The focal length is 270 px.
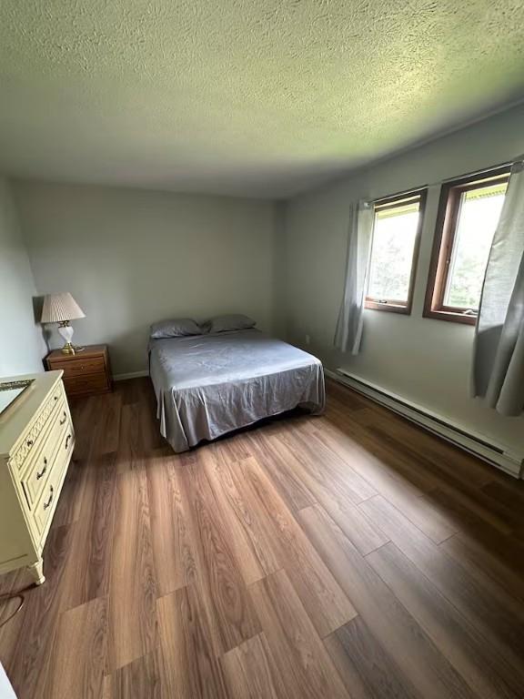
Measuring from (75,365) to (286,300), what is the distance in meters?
2.83

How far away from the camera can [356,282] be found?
2771 mm

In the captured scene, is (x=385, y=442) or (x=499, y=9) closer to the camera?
(x=499, y=9)

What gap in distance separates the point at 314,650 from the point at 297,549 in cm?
38

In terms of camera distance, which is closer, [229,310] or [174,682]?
[174,682]

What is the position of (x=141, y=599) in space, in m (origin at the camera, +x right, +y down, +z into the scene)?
(-0.52, 1.07, 1.17)

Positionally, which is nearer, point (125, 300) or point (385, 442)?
point (385, 442)

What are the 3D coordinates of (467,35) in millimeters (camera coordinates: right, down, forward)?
(823, -1257, 1092)

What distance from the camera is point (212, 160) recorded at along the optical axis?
231 cm

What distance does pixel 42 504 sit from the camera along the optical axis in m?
1.30

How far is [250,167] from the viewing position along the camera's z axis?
250 cm

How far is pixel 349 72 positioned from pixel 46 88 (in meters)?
1.47

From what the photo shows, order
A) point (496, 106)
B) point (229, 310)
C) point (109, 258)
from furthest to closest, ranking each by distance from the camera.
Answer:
point (229, 310) > point (109, 258) > point (496, 106)

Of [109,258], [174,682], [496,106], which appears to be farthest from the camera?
[109,258]

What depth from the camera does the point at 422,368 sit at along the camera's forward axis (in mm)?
2340

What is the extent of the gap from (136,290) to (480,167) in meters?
3.40

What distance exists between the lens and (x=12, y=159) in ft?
7.14

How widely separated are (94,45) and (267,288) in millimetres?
3070

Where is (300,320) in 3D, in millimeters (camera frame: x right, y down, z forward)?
(556, -412, 3914)

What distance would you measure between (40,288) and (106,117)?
2156 mm

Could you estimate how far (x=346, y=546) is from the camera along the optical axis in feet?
4.56

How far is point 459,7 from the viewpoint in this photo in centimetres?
97

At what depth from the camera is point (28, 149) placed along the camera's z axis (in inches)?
79.1
